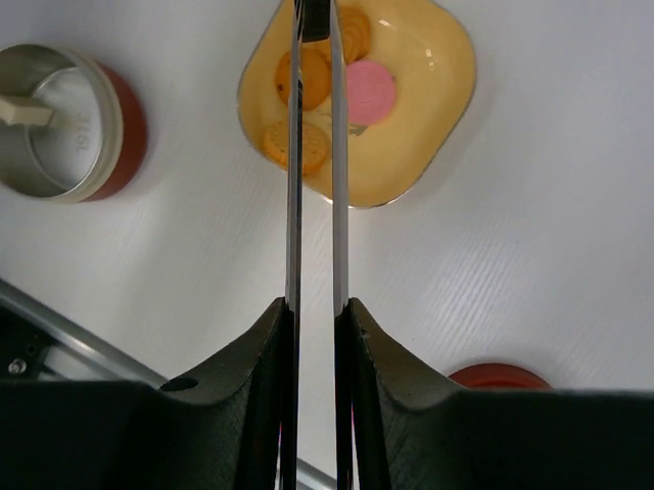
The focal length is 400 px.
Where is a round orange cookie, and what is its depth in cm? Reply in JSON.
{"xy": [317, 71], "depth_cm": 28.9}
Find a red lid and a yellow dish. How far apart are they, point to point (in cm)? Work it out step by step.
Red lid: at (494, 375), depth ≈ 30.3 cm
Yellow dish: at (421, 43), depth ≈ 27.6 cm
Difference in the image plane ≈ 24.7 cm
Depth difference = 30.3 − 27.6 = 2.7 cm
Distance = √(difference in the image plane² + depth difference²) = √(24.7² + 2.7²) = 24.8 cm
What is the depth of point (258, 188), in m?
0.32
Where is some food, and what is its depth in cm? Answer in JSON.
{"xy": [355, 25], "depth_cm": 28.1}
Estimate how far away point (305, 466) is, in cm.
35.1
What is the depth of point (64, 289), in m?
0.36
